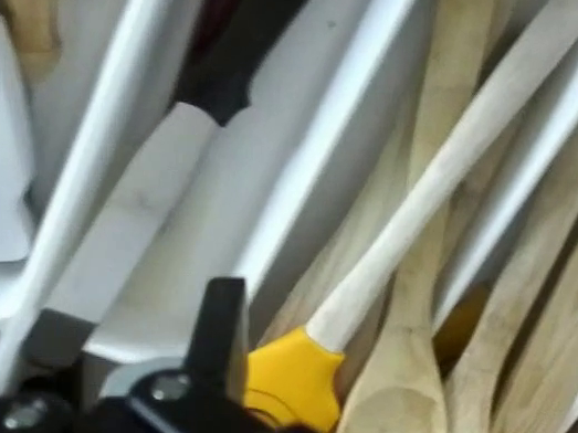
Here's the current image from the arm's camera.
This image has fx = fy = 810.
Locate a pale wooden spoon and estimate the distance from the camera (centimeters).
[391, 420], 40.6 centimetres

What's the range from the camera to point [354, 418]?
approx. 40.4 centimetres

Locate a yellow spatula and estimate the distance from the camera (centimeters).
[292, 381], 39.1 centimetres

